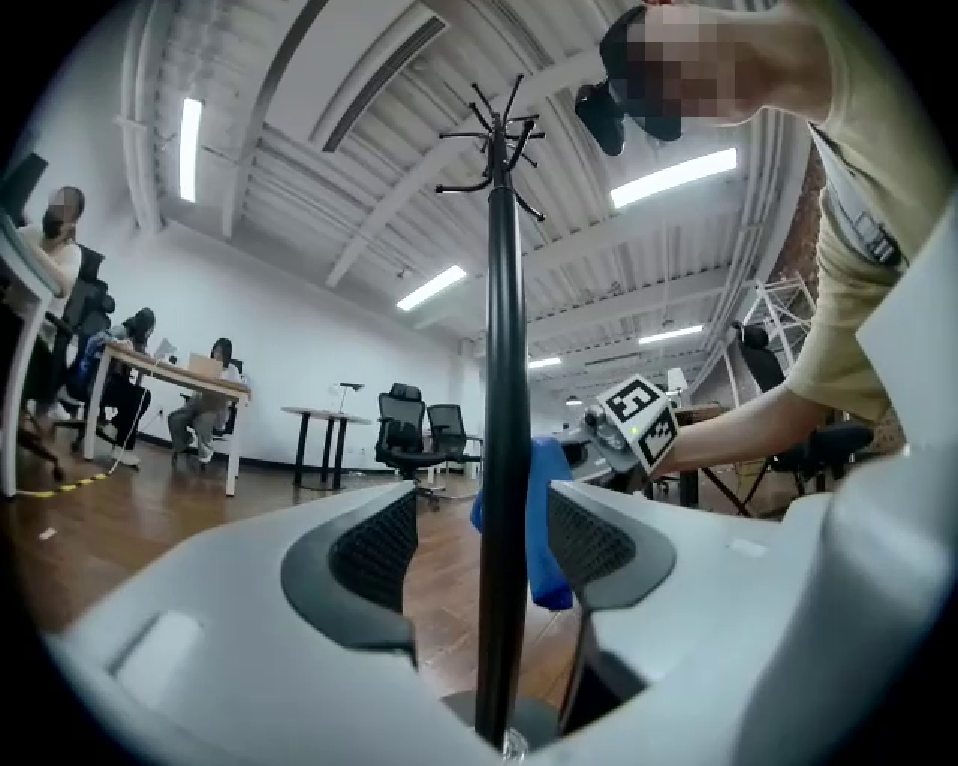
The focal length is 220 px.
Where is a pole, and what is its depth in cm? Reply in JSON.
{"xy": [506, 358], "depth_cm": 23.8}
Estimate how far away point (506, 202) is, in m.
0.319
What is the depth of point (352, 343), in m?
3.104
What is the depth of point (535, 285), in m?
3.263
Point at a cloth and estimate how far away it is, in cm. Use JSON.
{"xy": [550, 467], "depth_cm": 21.7}
